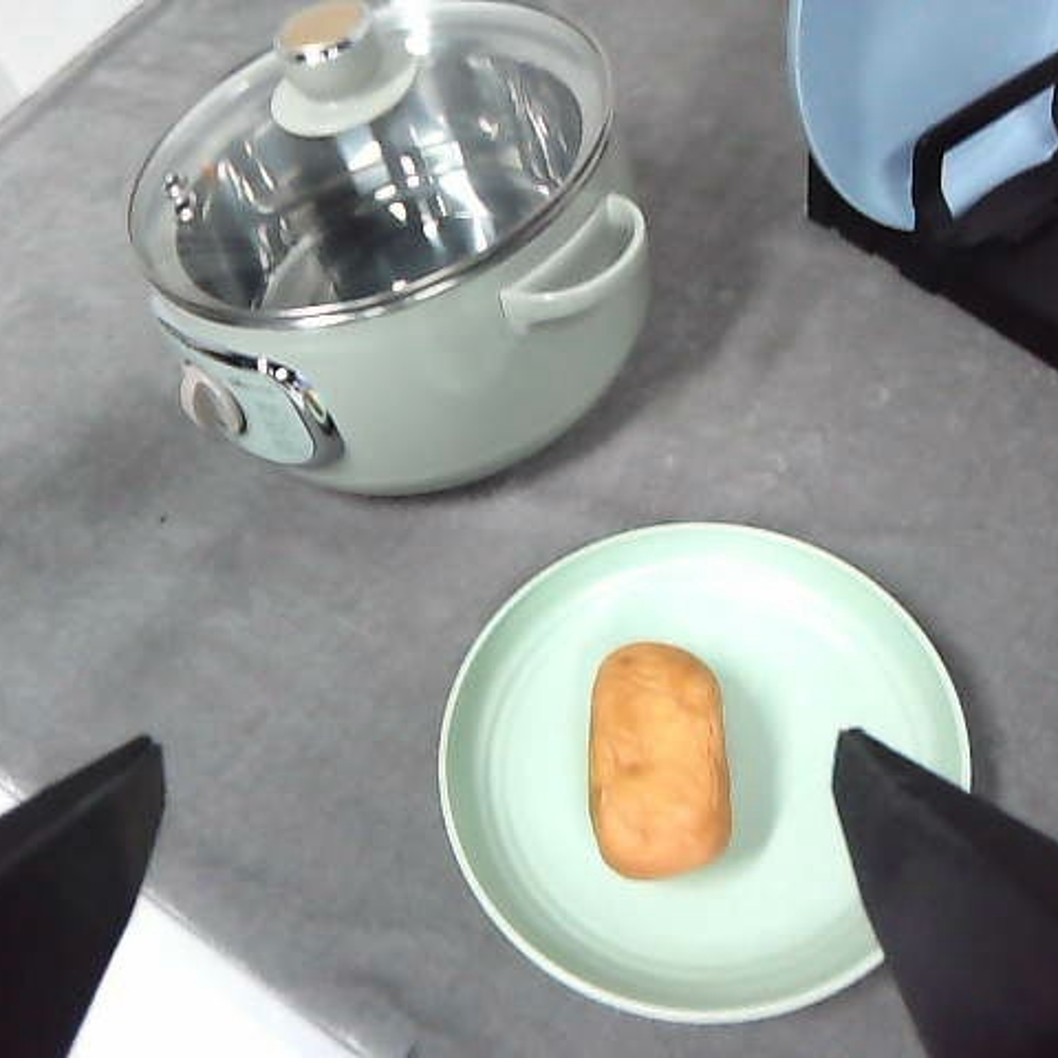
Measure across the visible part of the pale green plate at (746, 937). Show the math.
Physical span ~ 19.8 cm
Edge pixels: (582, 990), (805, 544)
Span in the image = sqrt((805 - 582)**2 + (990 - 544)**2) = 499 px
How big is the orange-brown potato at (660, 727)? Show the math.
Physical span ~ 8.6 cm
Edge pixels: (660, 644), (660, 876)
Span in the image = 876 - 644 = 232 px
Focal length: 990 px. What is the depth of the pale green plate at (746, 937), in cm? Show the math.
Depth = focal length * physical span / span in the image = 990 * 19.8 / 499 = 39.3 cm
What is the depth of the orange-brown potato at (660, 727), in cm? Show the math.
Depth = focal length * physical span / span in the image = 990 * 8.6 / 232 = 36.7 cm
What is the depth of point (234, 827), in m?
0.439
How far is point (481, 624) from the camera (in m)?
0.469
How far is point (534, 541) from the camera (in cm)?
49.0
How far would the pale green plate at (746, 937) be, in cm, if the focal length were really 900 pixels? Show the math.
Depth = focal length * physical span / span in the image = 900 * 19.8 / 499 = 35.7 cm
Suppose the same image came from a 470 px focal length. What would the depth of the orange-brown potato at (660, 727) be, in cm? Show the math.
Depth = focal length * physical span / span in the image = 470 * 8.6 / 232 = 17.4 cm
